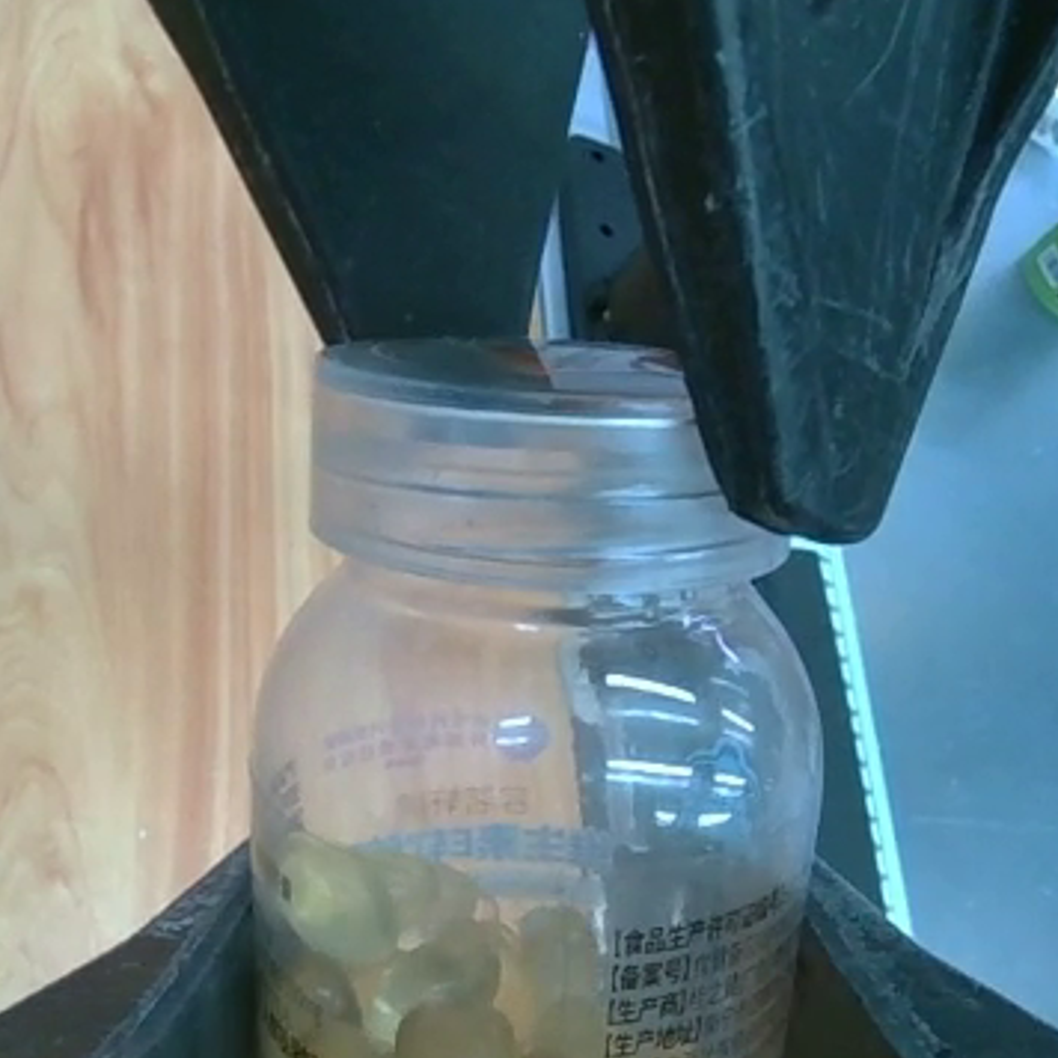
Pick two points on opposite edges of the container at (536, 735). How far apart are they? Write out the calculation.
Physical size ≈ 4.6 cm
Edge pixels: (257, 875), (806, 875)
Size in the image = 806 - 257 = 549 px
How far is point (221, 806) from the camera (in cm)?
35.2
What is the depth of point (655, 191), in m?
0.079
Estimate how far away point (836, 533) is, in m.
0.091
